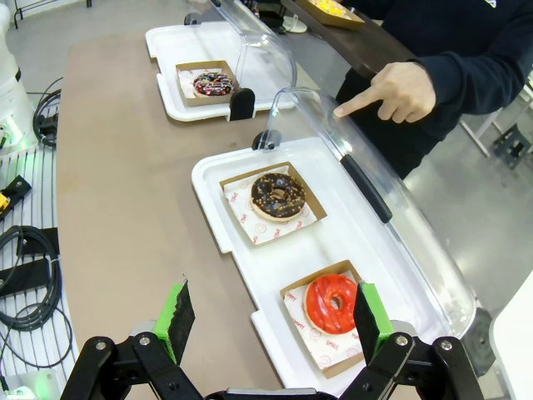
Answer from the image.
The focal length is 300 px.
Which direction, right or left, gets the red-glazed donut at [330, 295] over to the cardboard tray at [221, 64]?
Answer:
Left.
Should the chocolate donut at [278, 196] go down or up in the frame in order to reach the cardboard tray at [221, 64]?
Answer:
Up.
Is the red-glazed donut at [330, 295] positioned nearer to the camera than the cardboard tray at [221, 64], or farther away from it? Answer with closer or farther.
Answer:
Closer.
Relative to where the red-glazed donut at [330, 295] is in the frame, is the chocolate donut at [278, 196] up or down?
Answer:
Up.
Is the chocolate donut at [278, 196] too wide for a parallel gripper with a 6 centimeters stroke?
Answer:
Yes.
